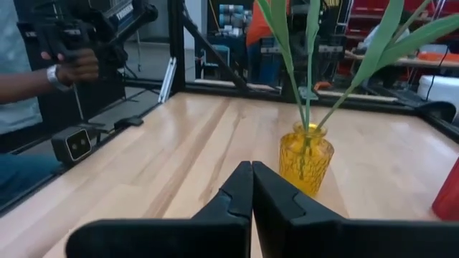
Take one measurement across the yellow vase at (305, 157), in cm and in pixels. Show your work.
True size ≈ 6.8 cm
Endpoints: (280, 147), (328, 166)
Size in the image = sqrt((328 - 280)^2 + (166 - 147)^2) = 52 px
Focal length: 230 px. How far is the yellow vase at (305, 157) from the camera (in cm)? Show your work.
Depth = focal length * true size / size in the image = 230 * 6.8 / 52 = 30.1 cm
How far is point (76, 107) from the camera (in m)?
2.405
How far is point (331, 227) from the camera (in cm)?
3.9
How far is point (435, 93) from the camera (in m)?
2.297
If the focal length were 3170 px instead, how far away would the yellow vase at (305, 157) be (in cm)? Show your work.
Depth = focal length * true size / size in the image = 3170 * 6.8 / 52 = 414.5 cm
